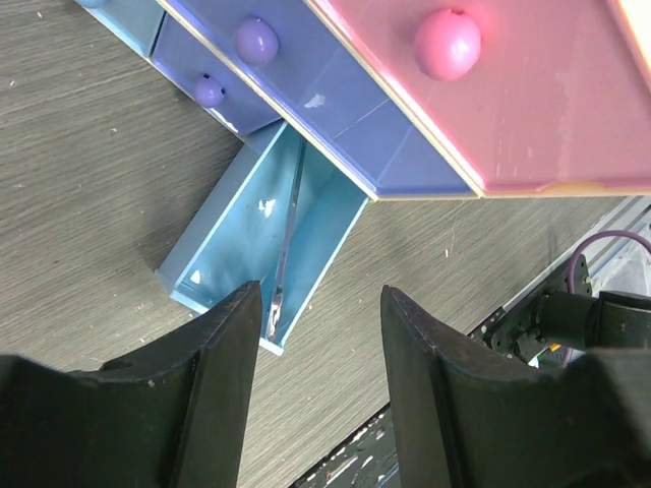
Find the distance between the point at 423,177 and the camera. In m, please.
around 0.199 metres

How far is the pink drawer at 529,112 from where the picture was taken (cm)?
around 12.7 centimetres

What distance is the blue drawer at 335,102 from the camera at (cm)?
around 18.2 centimetres

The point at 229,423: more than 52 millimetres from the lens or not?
yes

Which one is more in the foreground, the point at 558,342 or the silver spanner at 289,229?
the silver spanner at 289,229

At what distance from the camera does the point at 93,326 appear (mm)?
around 250 millimetres

